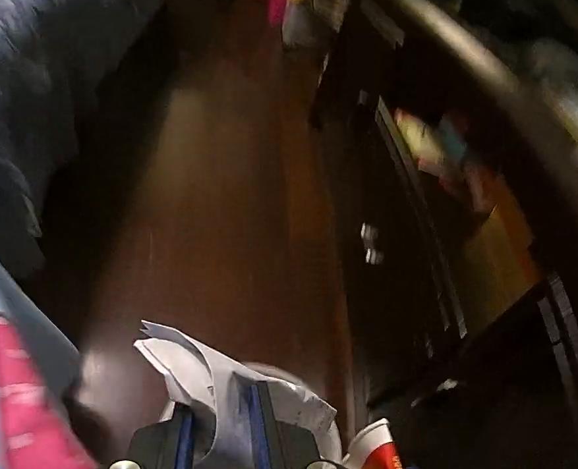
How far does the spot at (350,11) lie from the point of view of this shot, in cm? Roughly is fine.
Around 113 centimetres.
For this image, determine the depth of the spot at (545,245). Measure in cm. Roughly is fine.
The depth is 40 centimetres.
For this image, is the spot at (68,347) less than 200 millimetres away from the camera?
No
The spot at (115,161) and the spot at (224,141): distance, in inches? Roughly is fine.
Around 14 inches, point to point.
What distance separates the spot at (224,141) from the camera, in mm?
I'd estimate 1216 millimetres.
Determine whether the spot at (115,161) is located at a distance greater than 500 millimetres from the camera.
Yes
